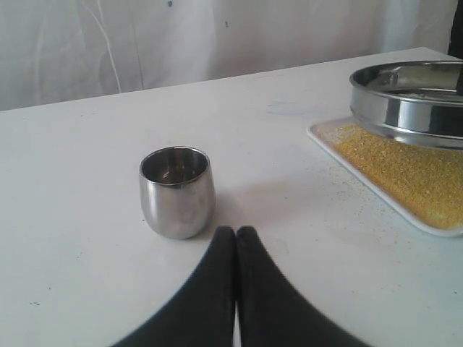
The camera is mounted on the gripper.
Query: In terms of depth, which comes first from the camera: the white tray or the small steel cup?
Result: The small steel cup
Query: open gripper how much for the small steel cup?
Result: About 70 mm
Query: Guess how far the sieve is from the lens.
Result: About 308 mm
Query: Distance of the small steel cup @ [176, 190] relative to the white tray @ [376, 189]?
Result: About 240 mm
